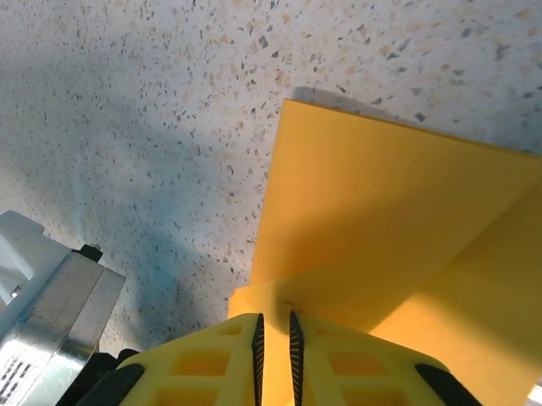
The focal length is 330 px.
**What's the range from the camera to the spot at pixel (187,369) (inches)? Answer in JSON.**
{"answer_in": 2.8}

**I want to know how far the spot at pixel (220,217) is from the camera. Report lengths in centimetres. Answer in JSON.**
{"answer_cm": 15.3}

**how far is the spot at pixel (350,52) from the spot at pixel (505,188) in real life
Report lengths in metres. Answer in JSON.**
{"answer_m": 0.060}

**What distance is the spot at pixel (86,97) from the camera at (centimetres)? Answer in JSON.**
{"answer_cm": 21.4}

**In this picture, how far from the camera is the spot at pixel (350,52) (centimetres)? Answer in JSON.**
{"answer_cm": 10.4}

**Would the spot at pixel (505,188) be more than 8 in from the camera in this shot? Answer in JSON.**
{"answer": false}

